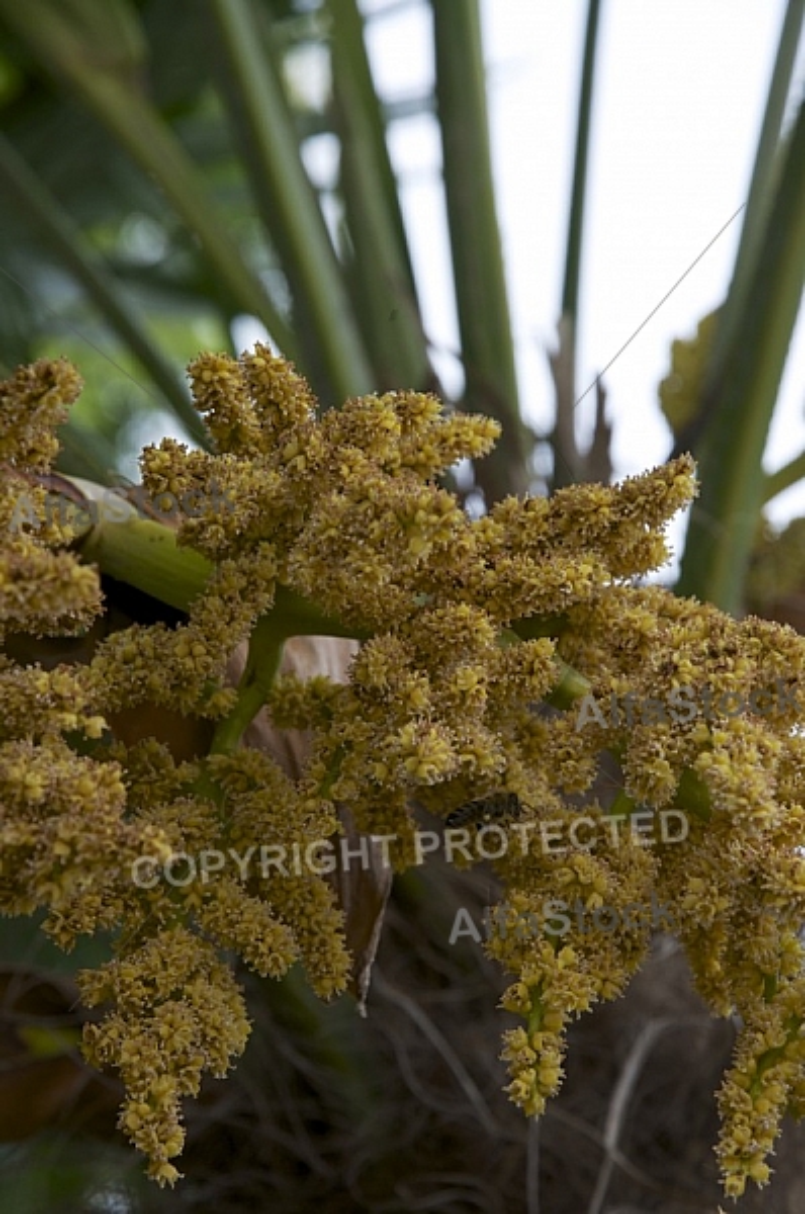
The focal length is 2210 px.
| camera depth of the green flower stem at pixel (286, 616) | 16 inches |
